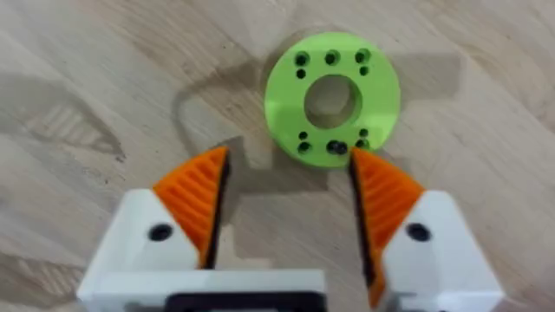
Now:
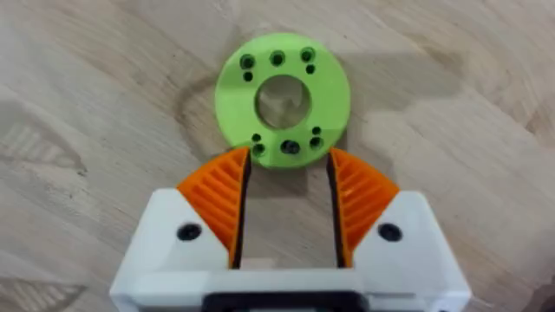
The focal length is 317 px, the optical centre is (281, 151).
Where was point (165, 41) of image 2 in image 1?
[216, 32]
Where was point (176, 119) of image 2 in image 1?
[220, 111]
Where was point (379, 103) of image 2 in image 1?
[424, 110]
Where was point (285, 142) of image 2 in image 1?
[332, 142]
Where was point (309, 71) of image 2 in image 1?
[362, 72]
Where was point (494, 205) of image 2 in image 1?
[528, 219]
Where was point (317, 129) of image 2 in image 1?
[365, 131]
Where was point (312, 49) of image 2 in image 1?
[367, 51]
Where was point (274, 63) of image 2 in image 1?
[327, 62]
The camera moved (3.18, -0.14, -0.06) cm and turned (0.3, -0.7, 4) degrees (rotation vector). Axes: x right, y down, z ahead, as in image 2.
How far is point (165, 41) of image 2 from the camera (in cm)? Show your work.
Same point in image 1: (216, 32)
Lens distortion: small
With the camera's turn undone = (216, 32) rotated by (-0.3, 0.7, -4) degrees = (212, 39)
Parallax in x = 212 - 165 = 47 px
Pixels from centre = 212 - 281 = -69 px
Depth = (focal length * move right - pixels from centre * move ahead) / parallax = (317 * 3.18 - (-69) * (-0.06)) / 47 = (1008.06 - 4.14) / 47 = 1003.92 / 47 = 21.4 cm
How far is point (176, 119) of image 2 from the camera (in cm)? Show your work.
Same point in image 1: (220, 111)
Lens distortion: small
With the camera's turn undone = (220, 111) rotated by (-0.3, 0.7, -4) degrees = (221, 117)
Parallax in x = 221 - 176 = 45 px
Pixels from centre = 221 - 281 = -60 px
Depth = (focal length * move right - pixels from centre * move ahead) / parallax = (317 * 3.18 - (-60) * (-0.06)) / 45 = (1008.06 - 3.6) / 45 = 1004.46 / 45 = 22.3 cm
